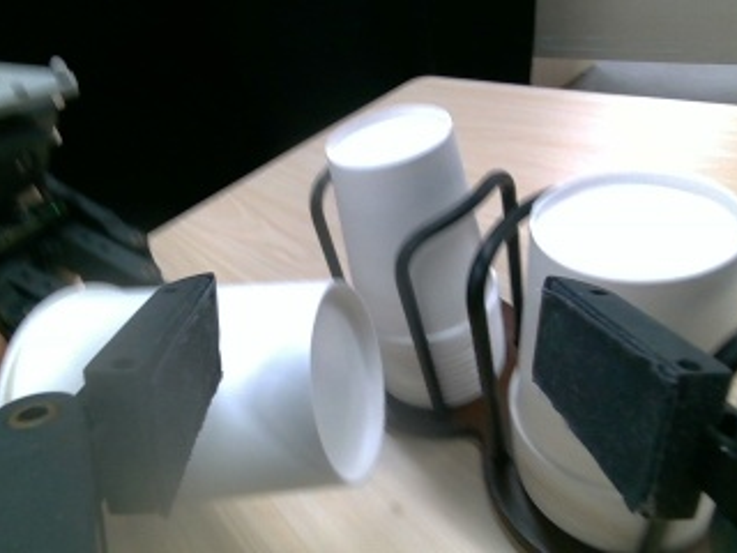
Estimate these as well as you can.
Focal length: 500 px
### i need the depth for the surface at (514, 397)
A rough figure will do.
About 21 centimeters from the camera.

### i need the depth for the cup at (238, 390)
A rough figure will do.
About 11 centimeters from the camera.

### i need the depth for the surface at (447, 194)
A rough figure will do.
About 20 centimeters from the camera.

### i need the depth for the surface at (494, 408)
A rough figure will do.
About 21 centimeters from the camera.

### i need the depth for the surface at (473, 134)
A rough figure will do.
About 53 centimeters from the camera.

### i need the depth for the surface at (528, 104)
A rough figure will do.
About 55 centimeters from the camera.

